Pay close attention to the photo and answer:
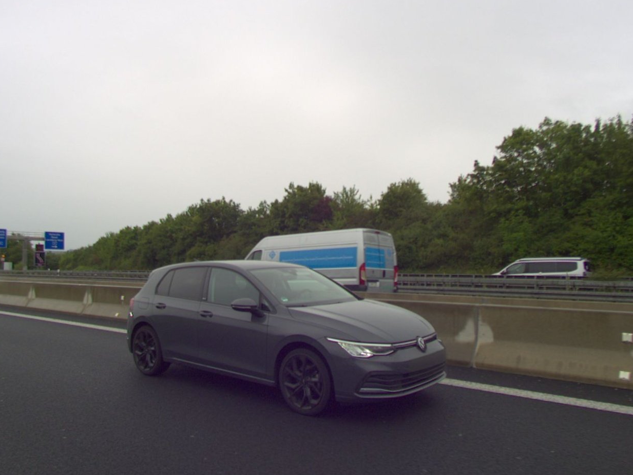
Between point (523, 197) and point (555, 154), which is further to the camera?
point (523, 197)

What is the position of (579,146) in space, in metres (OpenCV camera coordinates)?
(22.02, -7.40, 44.96)

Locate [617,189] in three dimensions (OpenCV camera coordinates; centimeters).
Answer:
(2797, -434, 4999)

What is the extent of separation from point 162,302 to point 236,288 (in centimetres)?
171

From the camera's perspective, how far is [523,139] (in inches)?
1896

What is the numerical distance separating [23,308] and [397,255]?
11.5m

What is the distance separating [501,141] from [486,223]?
26.5 feet

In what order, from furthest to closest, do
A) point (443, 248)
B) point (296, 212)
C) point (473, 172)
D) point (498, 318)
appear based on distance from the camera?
point (296, 212), point (473, 172), point (443, 248), point (498, 318)

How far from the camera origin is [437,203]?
190 feet

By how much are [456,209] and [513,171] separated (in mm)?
7688

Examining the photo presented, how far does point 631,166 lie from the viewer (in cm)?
4122

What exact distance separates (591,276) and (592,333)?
15966 mm

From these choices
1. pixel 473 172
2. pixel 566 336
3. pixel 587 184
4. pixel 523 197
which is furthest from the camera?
pixel 523 197

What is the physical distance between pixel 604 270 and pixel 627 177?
2467 centimetres

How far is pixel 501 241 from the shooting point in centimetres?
4616

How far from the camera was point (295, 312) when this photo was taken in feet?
18.9

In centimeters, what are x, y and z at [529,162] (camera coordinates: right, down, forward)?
(2009, -693, 5036)

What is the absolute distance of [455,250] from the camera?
48.3 ft

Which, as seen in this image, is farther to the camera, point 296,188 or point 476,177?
point 296,188

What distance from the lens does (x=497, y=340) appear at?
22.4 ft

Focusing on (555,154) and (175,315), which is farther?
(555,154)

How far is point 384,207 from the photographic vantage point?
61.0m

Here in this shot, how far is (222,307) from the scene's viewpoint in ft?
18.4
